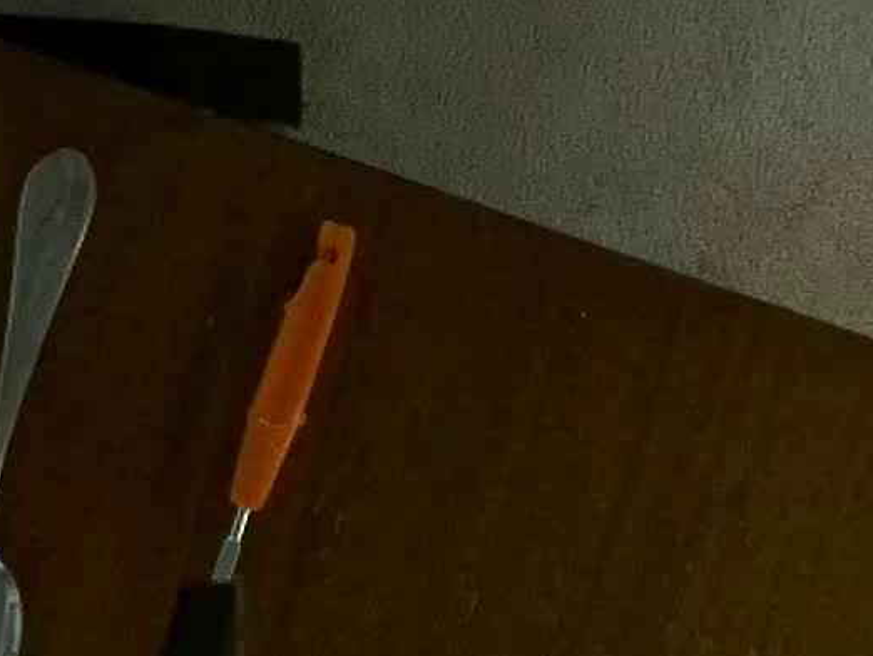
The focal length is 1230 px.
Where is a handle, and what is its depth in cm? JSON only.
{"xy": [305, 328], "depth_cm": 42.1}
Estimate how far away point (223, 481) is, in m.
0.431
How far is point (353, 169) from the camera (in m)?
0.434
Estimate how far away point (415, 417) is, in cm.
44.5
